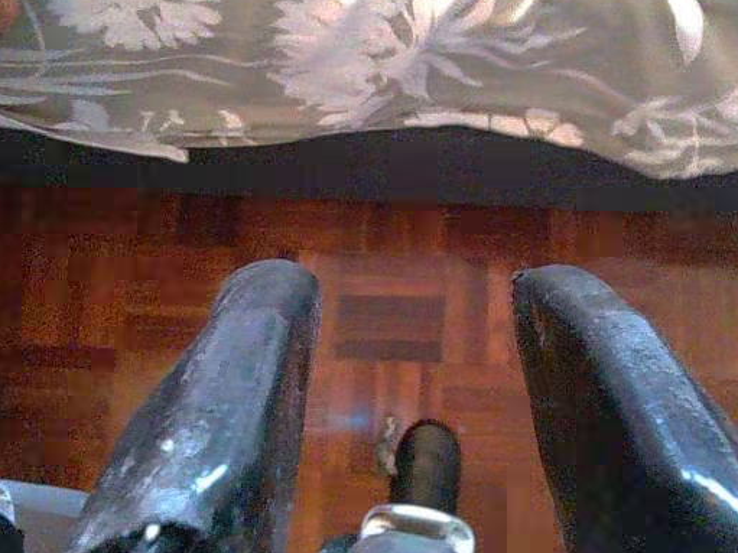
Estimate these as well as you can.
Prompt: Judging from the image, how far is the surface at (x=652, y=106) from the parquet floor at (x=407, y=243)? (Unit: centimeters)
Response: About 36.0 cm.

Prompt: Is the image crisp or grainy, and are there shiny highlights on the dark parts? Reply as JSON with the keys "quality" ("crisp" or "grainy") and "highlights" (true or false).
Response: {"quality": "grainy", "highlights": true}

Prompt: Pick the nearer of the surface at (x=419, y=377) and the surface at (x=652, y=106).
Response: The surface at (x=652, y=106).

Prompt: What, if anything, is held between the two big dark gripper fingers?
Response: nothing; they're open and empty

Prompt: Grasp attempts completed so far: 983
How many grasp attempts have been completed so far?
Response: 983 grasp attempts

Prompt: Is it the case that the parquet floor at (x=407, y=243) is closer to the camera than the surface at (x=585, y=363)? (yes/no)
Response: No.

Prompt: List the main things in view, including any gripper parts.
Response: floral fabric, wooden floor, dark gripper fingers

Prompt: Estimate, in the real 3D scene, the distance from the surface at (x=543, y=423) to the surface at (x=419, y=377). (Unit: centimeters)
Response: About 61.6 cm.

